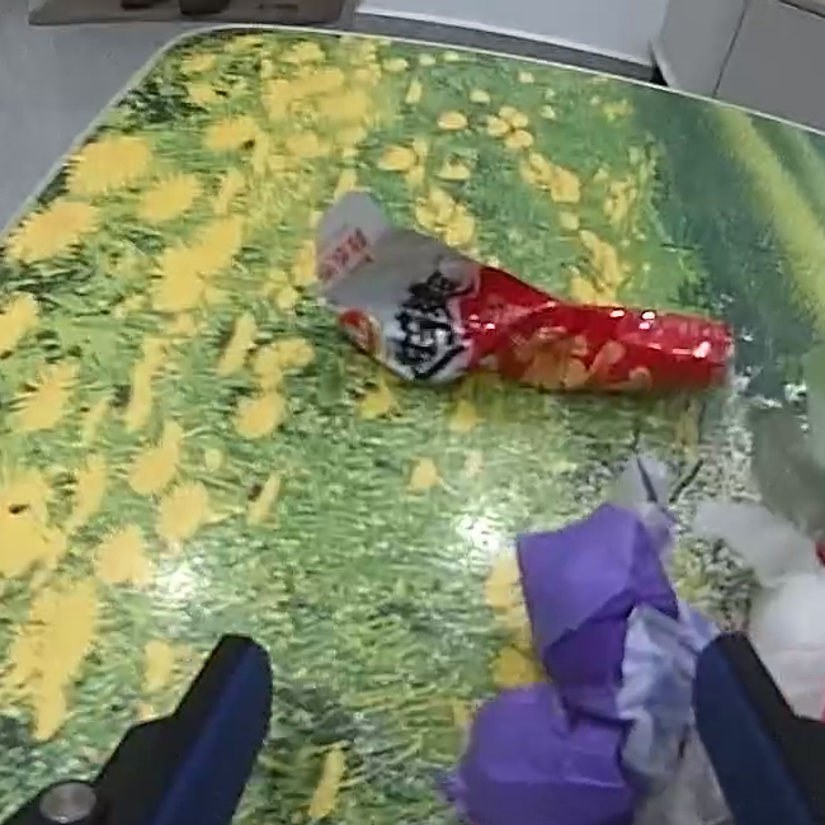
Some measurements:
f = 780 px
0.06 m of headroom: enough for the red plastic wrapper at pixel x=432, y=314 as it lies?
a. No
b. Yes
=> b
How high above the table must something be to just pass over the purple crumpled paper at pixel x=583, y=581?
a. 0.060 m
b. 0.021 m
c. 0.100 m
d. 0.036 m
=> d
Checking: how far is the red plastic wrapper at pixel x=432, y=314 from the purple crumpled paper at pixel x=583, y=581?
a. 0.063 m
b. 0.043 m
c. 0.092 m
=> c
